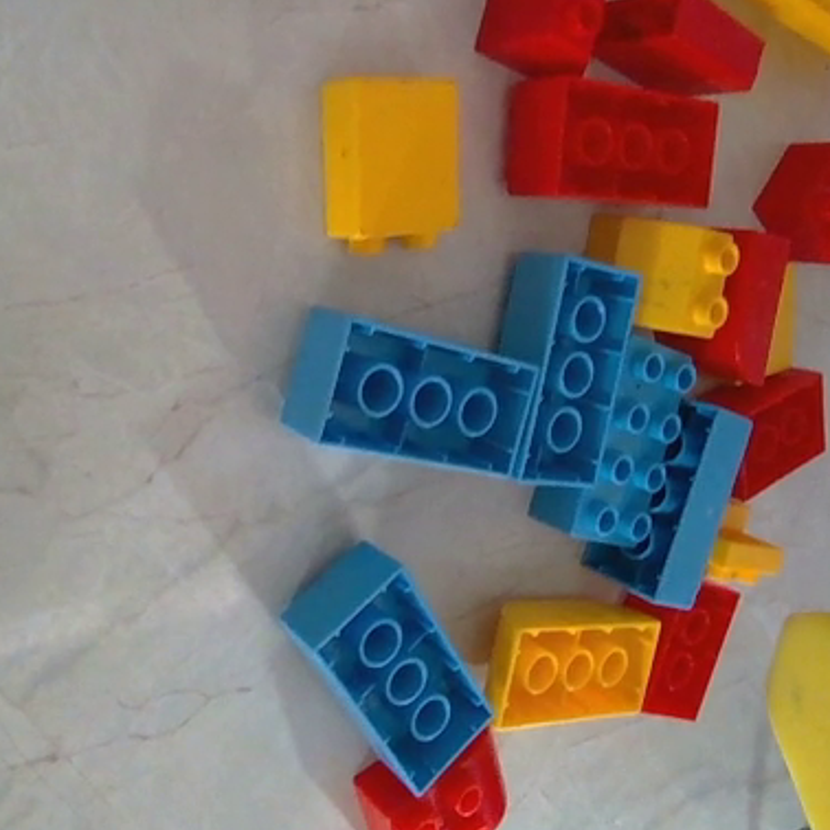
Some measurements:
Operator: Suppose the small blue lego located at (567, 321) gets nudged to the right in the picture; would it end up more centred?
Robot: no
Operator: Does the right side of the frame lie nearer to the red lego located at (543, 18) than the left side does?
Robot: yes
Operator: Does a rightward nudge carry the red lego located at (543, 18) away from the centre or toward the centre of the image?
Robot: away from the centre
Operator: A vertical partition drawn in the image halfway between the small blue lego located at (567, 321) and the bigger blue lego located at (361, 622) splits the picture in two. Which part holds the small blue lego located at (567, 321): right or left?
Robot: right
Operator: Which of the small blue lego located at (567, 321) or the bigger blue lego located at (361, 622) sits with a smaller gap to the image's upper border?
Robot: the small blue lego
